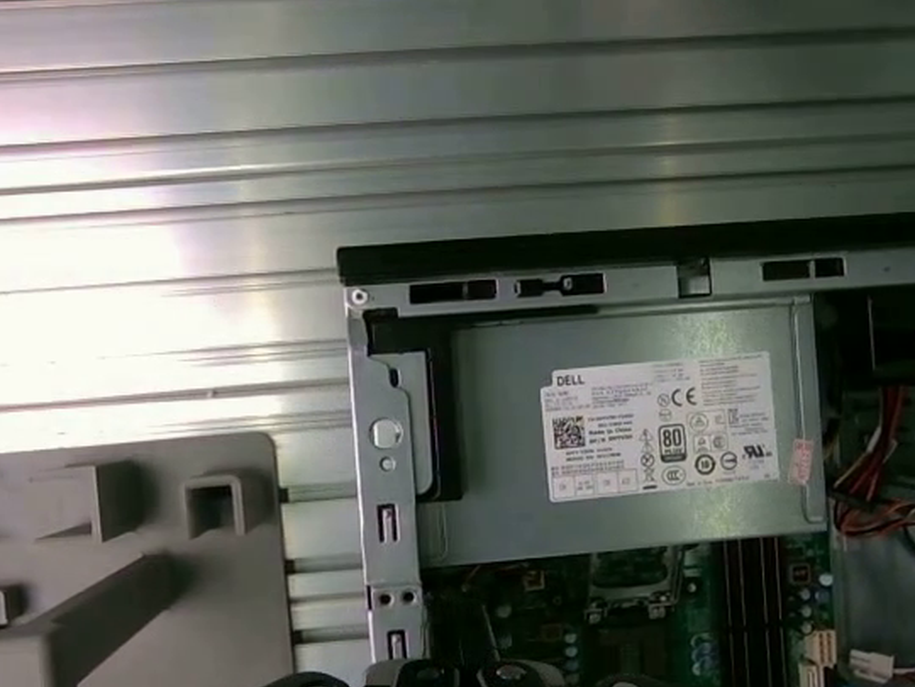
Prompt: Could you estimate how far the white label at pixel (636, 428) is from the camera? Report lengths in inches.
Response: about 8.6 inches

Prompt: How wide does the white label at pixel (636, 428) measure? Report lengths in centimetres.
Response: about 4.2 centimetres

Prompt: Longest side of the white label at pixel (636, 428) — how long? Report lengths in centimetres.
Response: about 7.7 centimetres

